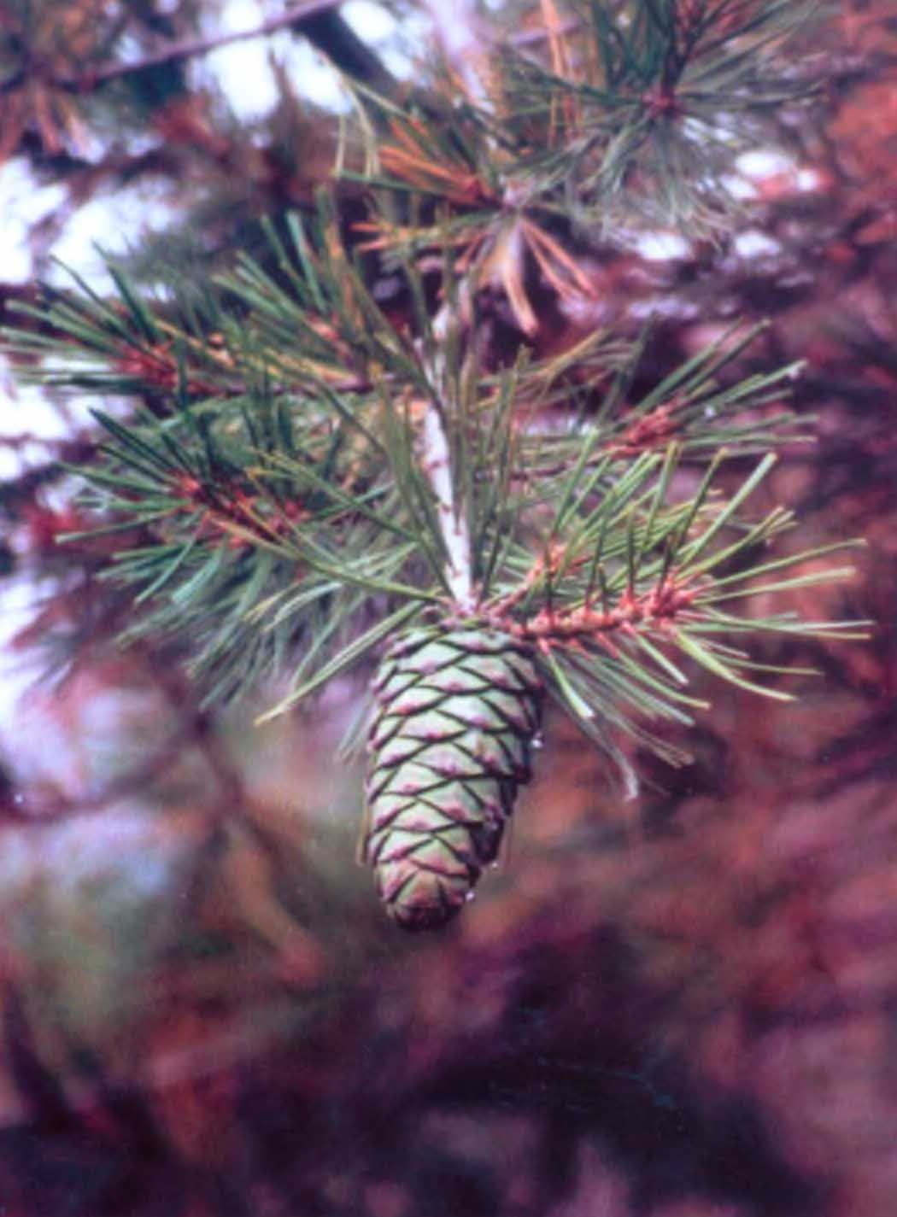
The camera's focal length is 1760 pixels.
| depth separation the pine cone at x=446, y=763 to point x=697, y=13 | 18 centimetres. |
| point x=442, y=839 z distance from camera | 62 centimetres. |
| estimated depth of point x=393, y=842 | 62 centimetres. |
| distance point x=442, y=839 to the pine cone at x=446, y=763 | 3 centimetres. |
